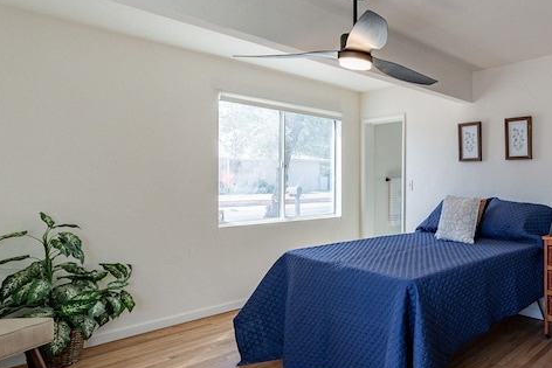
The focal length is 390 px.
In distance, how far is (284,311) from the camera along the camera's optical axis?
8.63ft

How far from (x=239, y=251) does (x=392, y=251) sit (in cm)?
169

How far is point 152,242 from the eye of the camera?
3399 mm

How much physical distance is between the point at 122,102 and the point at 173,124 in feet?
1.44

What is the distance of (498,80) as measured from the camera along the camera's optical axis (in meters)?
3.57

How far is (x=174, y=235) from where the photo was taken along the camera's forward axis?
3509 mm

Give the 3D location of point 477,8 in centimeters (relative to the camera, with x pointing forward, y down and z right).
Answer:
(236, -112, 129)

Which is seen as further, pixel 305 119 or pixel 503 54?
pixel 305 119

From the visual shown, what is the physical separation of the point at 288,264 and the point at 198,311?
4.62 ft

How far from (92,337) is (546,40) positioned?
4.18 m

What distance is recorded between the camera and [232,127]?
389 centimetres

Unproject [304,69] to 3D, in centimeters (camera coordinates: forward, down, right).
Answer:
(388, -115, 29)

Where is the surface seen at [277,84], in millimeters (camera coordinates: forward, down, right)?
(4101, -1044, 28)

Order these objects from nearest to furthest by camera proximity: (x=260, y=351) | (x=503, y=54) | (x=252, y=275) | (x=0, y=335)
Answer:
(x=0, y=335) < (x=260, y=351) < (x=503, y=54) < (x=252, y=275)

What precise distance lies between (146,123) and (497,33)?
285cm

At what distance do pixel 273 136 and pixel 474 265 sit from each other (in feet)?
8.14

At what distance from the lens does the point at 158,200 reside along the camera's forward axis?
3.42 m

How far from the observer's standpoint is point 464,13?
2.43 m

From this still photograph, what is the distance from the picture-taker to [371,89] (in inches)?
186

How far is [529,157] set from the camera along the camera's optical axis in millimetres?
3335

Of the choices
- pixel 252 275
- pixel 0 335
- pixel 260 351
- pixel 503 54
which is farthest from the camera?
pixel 252 275

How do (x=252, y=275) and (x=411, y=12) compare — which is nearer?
(x=411, y=12)

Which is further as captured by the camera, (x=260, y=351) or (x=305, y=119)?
(x=305, y=119)
